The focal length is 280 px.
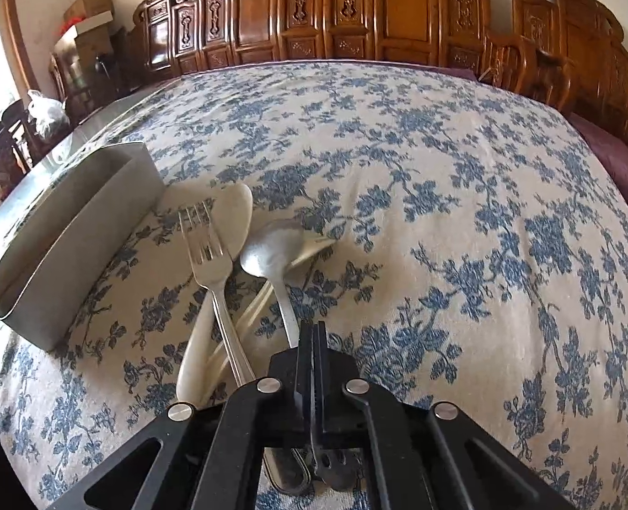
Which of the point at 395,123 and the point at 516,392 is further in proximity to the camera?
the point at 395,123

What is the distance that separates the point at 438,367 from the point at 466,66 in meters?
1.204

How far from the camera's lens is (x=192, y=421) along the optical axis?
62 millimetres

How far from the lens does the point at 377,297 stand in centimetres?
15.6

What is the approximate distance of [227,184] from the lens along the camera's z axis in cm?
24.1

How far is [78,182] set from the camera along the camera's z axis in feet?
0.760

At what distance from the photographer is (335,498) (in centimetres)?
9.0

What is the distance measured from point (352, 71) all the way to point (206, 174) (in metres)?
0.385

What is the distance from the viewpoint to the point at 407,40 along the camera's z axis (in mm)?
850

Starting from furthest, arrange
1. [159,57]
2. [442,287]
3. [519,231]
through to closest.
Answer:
[159,57], [519,231], [442,287]

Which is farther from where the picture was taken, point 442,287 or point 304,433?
point 442,287

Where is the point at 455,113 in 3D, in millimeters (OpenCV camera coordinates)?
(192, -193, 313)

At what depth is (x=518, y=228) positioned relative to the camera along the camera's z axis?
0.581 feet

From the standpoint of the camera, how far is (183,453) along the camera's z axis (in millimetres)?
51

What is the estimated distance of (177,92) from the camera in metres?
0.526

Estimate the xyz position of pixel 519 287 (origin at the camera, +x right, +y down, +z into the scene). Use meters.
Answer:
(0.133, 0.020, 0.146)

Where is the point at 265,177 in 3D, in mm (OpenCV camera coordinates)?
(-43, -68, 240)

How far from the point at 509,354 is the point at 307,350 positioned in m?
0.115

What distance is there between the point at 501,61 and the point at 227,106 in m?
0.807

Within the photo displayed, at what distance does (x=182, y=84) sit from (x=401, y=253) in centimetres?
70.4

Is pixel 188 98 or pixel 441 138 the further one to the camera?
pixel 188 98

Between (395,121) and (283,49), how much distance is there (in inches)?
44.02

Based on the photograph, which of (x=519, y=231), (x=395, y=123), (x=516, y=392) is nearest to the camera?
(x=516, y=392)
